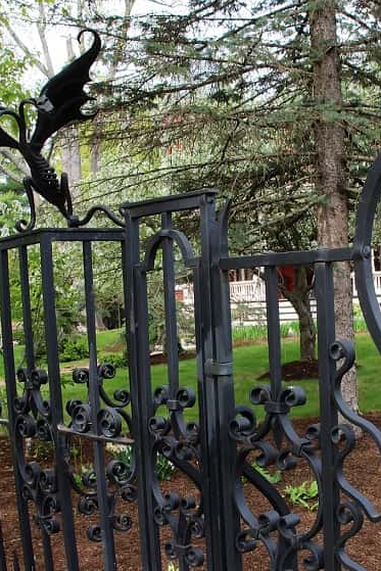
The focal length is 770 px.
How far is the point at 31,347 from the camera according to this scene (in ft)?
9.17

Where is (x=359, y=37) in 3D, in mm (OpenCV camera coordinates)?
(1426, -2085, 6575)

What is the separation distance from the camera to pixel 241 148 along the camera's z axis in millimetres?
7174

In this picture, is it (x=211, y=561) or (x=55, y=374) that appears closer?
(x=211, y=561)

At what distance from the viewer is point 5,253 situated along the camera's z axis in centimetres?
314

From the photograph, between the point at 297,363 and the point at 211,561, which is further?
the point at 297,363

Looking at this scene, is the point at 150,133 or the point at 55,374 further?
the point at 150,133

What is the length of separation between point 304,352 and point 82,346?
16.5 ft

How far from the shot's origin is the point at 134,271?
92.4 inches

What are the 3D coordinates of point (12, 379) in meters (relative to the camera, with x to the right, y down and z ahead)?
(-0.67, 0.36, 2.96)

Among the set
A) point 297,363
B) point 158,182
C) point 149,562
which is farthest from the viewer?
point 297,363

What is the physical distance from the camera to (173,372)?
2.13 metres

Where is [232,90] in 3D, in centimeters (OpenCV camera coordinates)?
(40, -183, 743)

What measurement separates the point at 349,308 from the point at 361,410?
1644mm

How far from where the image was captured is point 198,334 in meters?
2.05

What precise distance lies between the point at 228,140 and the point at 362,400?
3897 millimetres

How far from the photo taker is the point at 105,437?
7.87ft

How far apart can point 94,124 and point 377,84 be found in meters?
2.75

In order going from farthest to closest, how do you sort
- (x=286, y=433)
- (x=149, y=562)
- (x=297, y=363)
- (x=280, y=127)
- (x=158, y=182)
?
(x=297, y=363) → (x=158, y=182) → (x=280, y=127) → (x=149, y=562) → (x=286, y=433)

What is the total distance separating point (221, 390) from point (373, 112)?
5.31m

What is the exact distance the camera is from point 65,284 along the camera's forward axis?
8.32 meters

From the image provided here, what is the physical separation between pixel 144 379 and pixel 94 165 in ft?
40.2

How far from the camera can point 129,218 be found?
2349mm
